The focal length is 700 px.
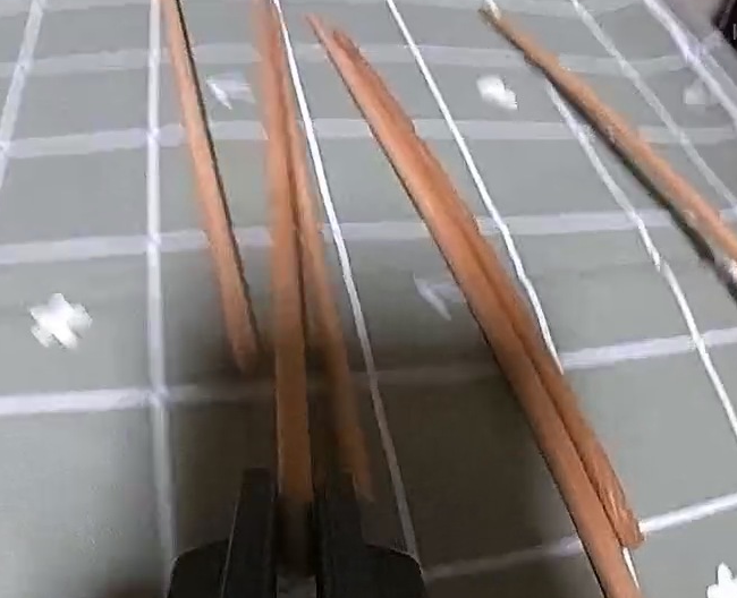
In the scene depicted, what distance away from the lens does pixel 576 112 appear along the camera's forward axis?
0.828ft

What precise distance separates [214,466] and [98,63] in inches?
6.27

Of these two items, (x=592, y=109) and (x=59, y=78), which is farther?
(x=592, y=109)

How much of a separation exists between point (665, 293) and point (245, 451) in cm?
13.2

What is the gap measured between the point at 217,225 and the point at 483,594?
0.379 ft

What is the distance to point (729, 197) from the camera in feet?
0.769

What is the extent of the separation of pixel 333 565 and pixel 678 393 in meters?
0.123

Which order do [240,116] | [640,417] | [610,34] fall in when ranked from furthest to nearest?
[610,34]
[240,116]
[640,417]

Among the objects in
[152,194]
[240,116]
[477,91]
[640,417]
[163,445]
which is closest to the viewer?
[163,445]

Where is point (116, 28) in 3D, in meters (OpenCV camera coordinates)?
(-0.095, -0.105, 0.242)

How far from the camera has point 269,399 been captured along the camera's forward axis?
0.510 ft

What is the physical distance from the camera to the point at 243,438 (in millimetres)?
149

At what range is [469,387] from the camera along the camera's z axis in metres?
0.167

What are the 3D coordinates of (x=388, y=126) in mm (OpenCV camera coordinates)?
(7, -56, 221)

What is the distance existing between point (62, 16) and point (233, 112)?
0.097 meters

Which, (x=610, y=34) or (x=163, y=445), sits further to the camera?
(x=610, y=34)

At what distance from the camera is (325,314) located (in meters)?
0.173

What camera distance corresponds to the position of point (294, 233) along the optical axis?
18.8 cm

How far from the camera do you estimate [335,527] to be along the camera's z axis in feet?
0.340

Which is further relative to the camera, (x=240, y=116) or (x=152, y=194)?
(x=240, y=116)

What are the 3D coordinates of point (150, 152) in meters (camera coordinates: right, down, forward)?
(-0.066, -0.045, 0.201)

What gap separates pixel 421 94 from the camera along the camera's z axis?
0.792 feet

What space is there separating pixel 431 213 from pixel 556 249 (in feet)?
0.128
